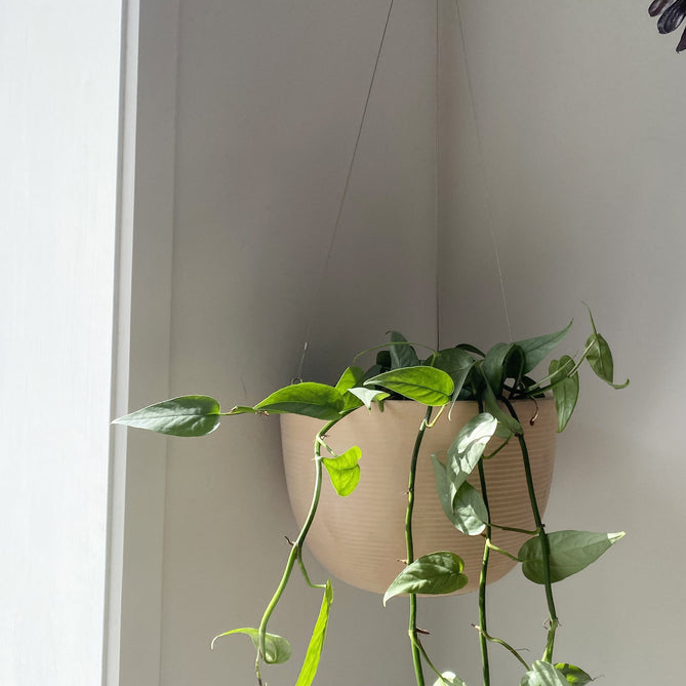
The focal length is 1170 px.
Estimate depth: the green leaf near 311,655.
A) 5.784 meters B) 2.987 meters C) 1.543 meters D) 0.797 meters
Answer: D)
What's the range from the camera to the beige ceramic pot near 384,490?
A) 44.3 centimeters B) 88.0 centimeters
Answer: B)
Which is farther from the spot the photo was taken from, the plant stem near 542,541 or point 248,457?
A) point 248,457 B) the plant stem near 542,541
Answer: A)
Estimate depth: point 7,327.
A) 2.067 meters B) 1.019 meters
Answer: B)
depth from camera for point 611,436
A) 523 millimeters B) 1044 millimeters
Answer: B)
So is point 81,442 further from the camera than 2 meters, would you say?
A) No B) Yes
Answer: A)
